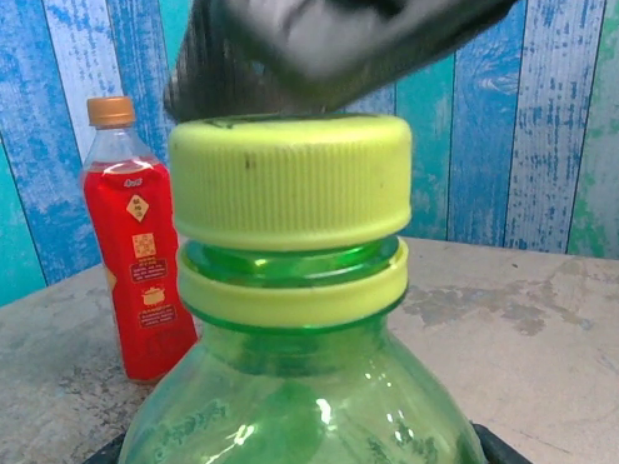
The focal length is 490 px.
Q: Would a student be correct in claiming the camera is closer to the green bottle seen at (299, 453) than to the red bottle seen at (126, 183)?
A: yes
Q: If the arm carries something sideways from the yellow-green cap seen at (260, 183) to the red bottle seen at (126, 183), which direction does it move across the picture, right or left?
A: left
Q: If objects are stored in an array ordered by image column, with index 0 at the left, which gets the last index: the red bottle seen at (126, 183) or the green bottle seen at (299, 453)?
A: the green bottle
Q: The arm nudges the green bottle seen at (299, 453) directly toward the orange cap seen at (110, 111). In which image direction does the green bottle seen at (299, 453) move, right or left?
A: left
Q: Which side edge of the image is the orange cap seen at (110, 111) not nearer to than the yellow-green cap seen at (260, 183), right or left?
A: right
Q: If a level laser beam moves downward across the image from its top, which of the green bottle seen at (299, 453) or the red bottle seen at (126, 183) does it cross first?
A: the red bottle
